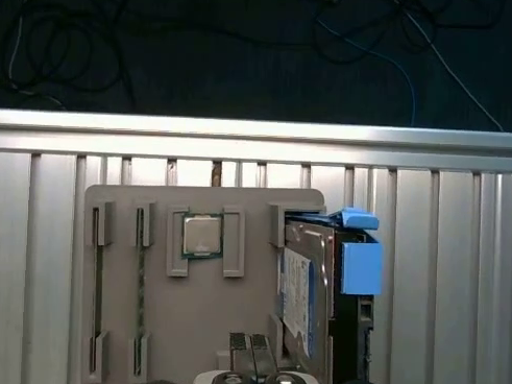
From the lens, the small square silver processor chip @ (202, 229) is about 14 inches away.
